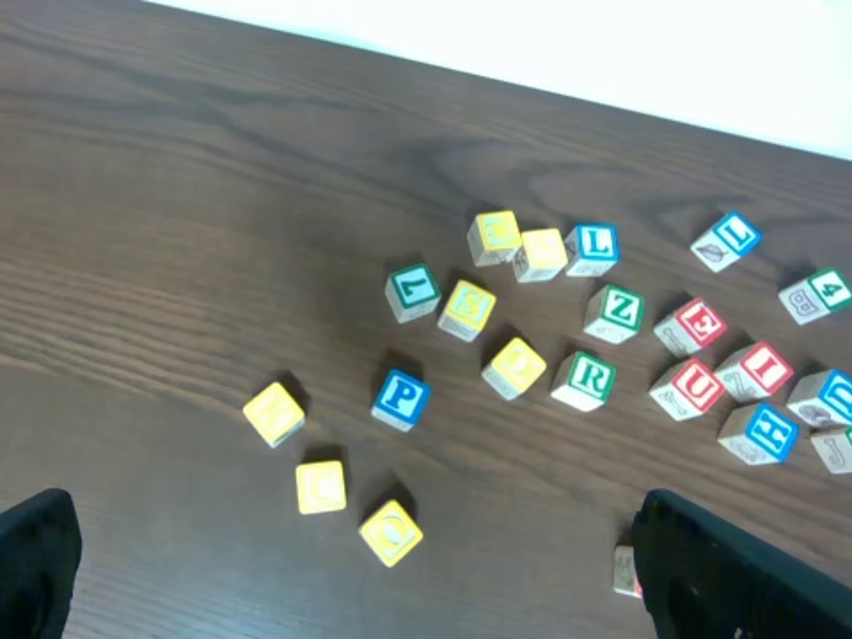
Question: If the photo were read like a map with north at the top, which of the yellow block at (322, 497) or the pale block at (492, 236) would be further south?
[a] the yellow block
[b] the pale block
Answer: [a] the yellow block

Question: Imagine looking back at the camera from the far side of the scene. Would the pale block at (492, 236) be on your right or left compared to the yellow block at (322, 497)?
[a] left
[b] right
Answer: [a] left

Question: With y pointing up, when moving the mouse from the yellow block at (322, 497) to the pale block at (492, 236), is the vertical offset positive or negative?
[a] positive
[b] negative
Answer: [a] positive

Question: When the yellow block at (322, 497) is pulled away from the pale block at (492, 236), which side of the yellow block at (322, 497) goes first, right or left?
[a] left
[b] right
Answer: [a] left

